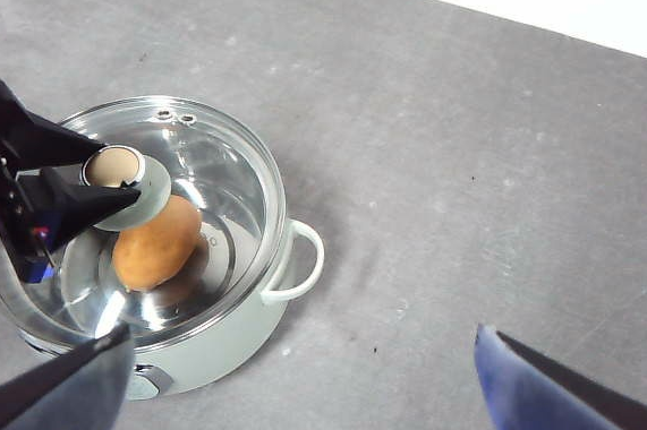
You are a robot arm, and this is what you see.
> Suppose a hand presses on the camera-view left side of the lid and shoves it sideways; will the lid go away from the gripper or toward the gripper?
toward the gripper
> Plotting raw top-origin pixel (x, y) centers on a standard y-up chart, which point sits nearer the chart's top, the lid or the potato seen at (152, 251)?
the potato
> Suppose the picture is rotated 180 degrees. Which side of the gripper would the lid then be on, right or left?
right
> If the gripper is at the image centre, which way, left or right, must it move in the image to reach the potato?
left
